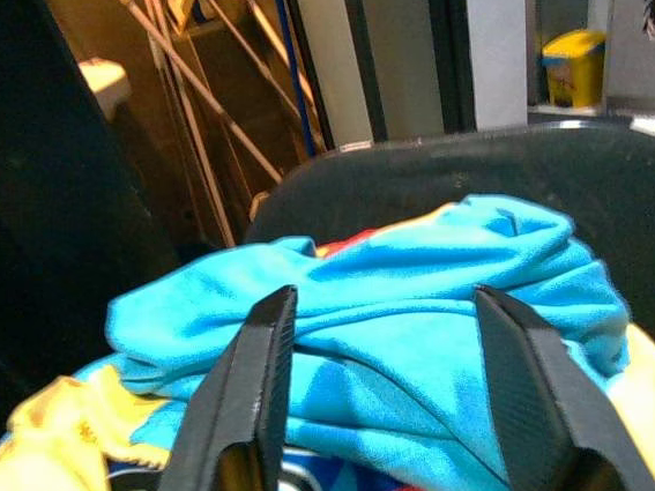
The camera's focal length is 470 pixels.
Which sits further from the lens, point 222,441 or point 416,404? Reply in plain English. Answer: Point 416,404 is further away.
How far into the scene is point 552,135, counting from the camera in cm? Reply in plain English. Answer: About 32.8 cm from the camera.
please estimate depth for point 431,371
In cm, please. Reply in plain English. Answer: About 13.6 cm.
